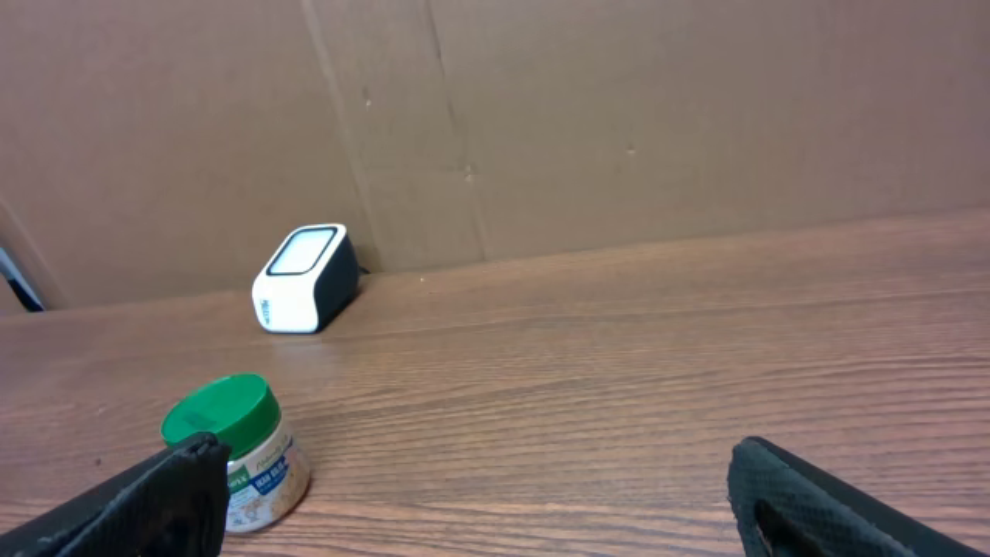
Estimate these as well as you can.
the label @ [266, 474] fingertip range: 280 millimeters
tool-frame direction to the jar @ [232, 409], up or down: down
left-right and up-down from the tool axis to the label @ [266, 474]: left: 144 millimeters, then down: 175 millimeters
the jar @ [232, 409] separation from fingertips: 276 millimeters
